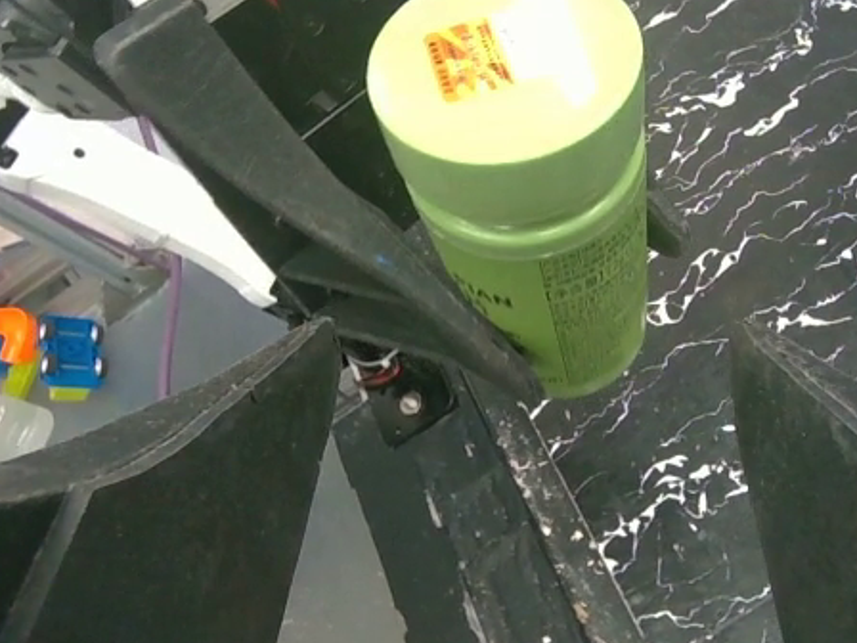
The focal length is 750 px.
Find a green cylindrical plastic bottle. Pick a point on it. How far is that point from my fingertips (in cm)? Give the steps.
Where the fingertips would meet: at (531, 339), depth ~ 14.9 cm
Green cylindrical plastic bottle: at (505, 77), depth ~ 12.9 cm
Forward = object depth - fingertip depth = 12.9 - 14.9 = -2.0 cm
Right of the fingertips ~ -0.4 cm
Down from the fingertips ~ -4.7 cm
Straight-line distance = sqrt(forward**2 + right**2 + down**2) = sqrt((-2.0)**2 + (-0.4)**2 + (-4.7)**2) = 5.1 cm
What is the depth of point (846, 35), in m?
0.645
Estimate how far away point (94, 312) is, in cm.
86.2
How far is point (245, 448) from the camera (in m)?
0.103
